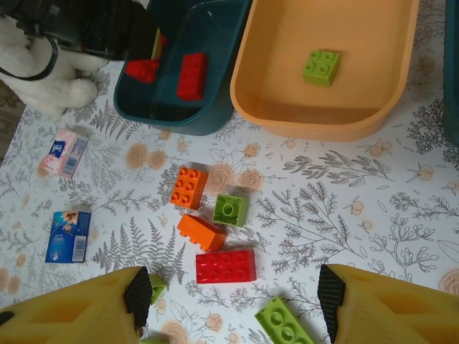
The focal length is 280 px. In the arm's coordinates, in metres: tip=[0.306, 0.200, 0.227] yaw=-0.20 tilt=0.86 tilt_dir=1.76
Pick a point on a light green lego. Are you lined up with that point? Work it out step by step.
Light green lego: pixel (320, 69)
Going straight down, the gripper lands at: (321, 271)
Gap right in the image ≈ 0.030 m
Gap up in the image ≈ 0.209 m
Image right, in the arm's axes = (cos(yaw), sin(yaw)) = (cos(-0.20), sin(-0.20)) = (0.980, -0.199)
Image up, in the arm's axes = (-sin(yaw), cos(yaw)) = (0.199, 0.980)
Move = gap right × image right + gap up × image up = 0.030 × (0.980, -0.199) + 0.209 × (0.199, 0.980) = (0.071, 0.199) m
New position = tip + move = (0.306, 0.200) + (0.071, 0.199) = (0.377, 0.399) m
Distance to move = √(0.071² + 0.199²) = 0.211 m
Lined up (within 0.02 m)? 0.211 ≥ 0.02, so no
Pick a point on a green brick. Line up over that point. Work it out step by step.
Green brick: pixel (230, 211)
Going straight down, the gripper lands at: (321, 271)
Gap right in the image ≈ -0.091 m
Gap up in the image ≈ 0.067 m
Image right, in the arm's axes = (cos(yaw), sin(yaw)) = (cos(-0.20), sin(-0.20)) = (0.980, -0.199)
Image up, in the arm's axes = (-sin(yaw), cos(yaw)) = (0.199, 0.980)
Move = gap right × image right + gap up × image up = -0.091 × (0.980, -0.199) + 0.067 × (0.199, 0.980) = (-0.076, 0.084) m
New position = tip + move = (0.306, 0.200) + (-0.076, 0.084) = (0.230, 0.284) m
Distance to move = √((-0.076)² + 0.084²) = 0.113 m
Already lined up (within 0.02 m)? 0.113 ≥ 0.02, so no
